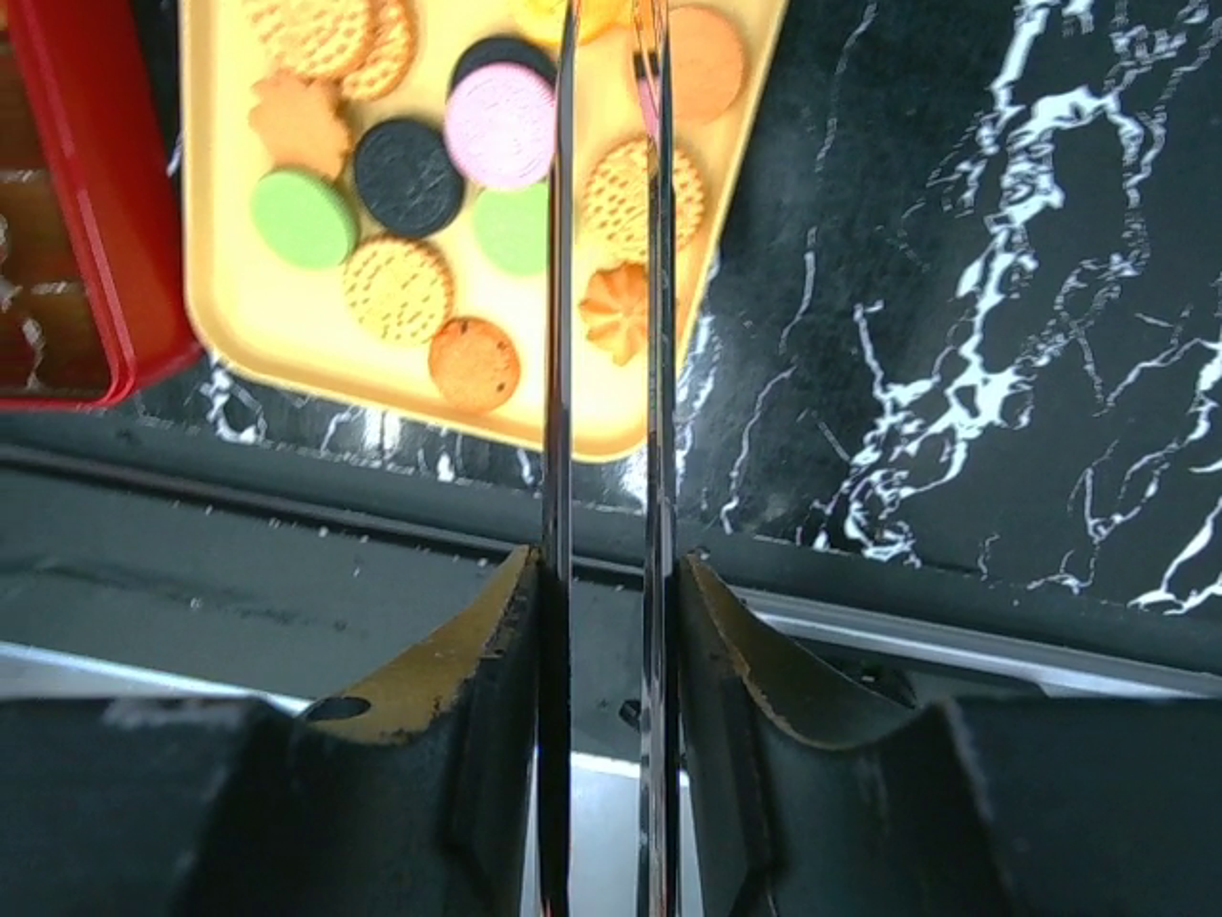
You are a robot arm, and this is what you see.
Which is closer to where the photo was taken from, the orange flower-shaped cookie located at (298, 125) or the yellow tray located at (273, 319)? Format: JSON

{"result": "orange flower-shaped cookie"}

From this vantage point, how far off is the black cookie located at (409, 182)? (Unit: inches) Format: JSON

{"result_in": 11.8}

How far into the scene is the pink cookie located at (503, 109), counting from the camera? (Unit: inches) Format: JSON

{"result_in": 11.1}

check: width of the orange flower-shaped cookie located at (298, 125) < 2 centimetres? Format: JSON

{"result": false}

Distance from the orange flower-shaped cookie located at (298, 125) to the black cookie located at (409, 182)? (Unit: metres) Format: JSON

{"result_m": 0.046}

